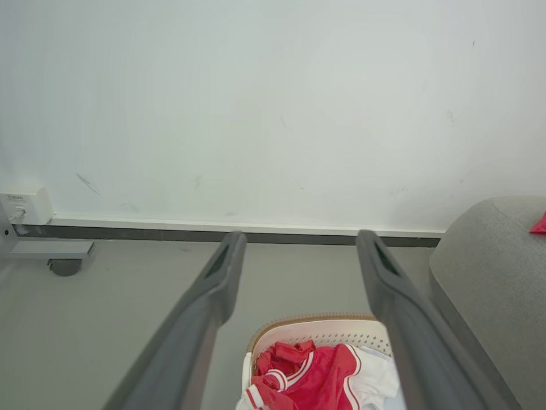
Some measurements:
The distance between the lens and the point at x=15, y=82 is 59 cm.
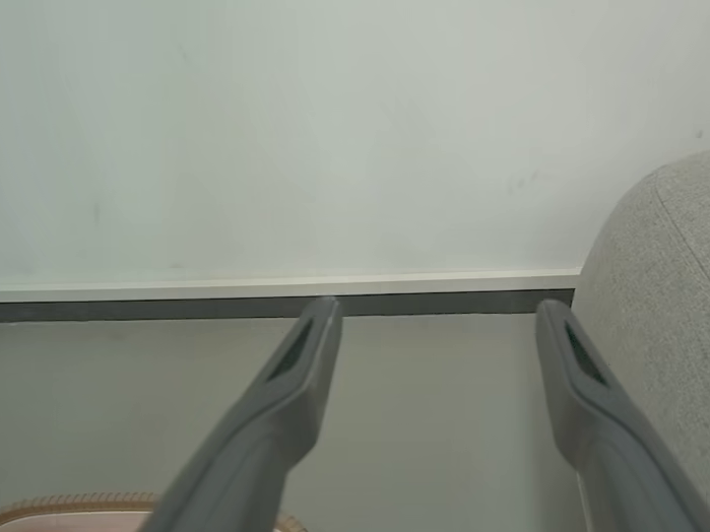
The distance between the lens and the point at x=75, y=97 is 64 cm.
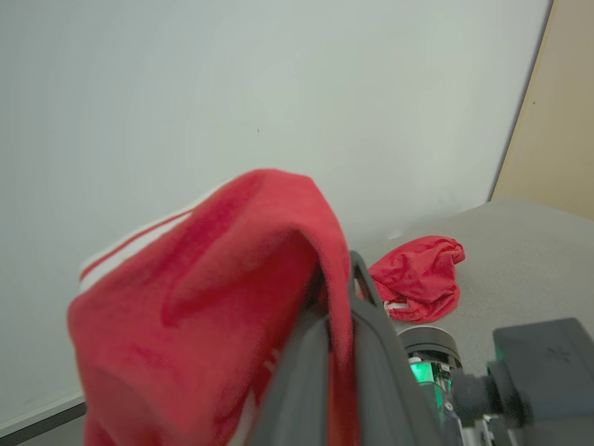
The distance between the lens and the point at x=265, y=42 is 65 cm.
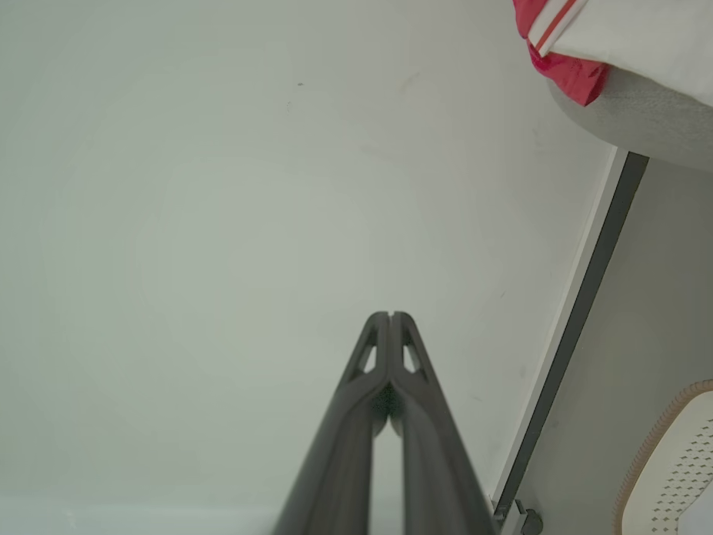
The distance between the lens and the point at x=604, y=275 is 70 cm.
